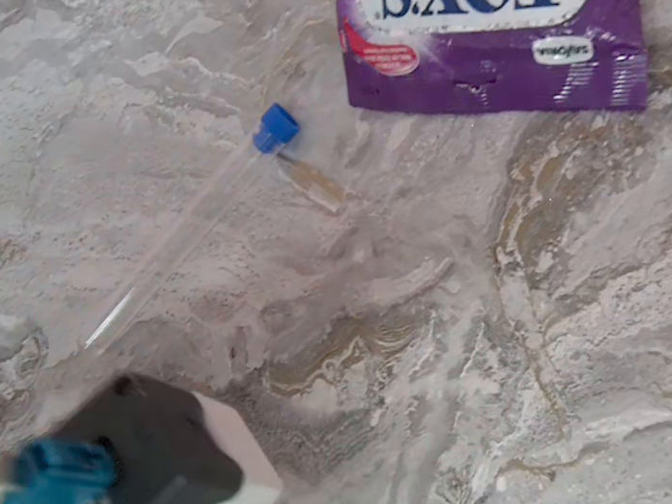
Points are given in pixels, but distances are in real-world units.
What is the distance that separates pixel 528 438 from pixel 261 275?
0.152 m

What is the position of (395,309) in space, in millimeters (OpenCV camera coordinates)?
(28, 24, 287)

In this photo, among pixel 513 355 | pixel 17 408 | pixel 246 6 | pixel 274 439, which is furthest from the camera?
pixel 17 408

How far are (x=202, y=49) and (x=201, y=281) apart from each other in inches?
4.61

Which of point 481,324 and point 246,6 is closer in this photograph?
point 481,324

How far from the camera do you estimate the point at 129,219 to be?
15.16 inches

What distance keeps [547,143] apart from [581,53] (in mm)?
35

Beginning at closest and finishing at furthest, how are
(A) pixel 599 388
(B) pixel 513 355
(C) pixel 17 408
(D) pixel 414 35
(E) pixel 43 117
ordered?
(A) pixel 599 388 → (B) pixel 513 355 → (D) pixel 414 35 → (C) pixel 17 408 → (E) pixel 43 117

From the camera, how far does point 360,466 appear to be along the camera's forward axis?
0.919ft

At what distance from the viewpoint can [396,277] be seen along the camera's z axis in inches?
11.42

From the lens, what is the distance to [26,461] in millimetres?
140

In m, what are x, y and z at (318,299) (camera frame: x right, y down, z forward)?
(-0.005, 0.022, 0.310)

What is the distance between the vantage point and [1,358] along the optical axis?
41.8cm

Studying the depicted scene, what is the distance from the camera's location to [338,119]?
0.325 meters

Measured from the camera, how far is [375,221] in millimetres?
302

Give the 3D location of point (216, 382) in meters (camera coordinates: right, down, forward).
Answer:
(-0.055, 0.061, 0.332)

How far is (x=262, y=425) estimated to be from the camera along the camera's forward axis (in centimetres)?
31.3

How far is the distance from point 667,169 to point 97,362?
0.302 m

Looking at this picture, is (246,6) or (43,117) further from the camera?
(43,117)

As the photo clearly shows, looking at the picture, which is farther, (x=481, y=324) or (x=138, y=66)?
(x=138, y=66)

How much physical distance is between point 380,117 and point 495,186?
68 mm

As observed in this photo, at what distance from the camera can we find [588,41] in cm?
24.3

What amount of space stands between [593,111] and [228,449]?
188 millimetres
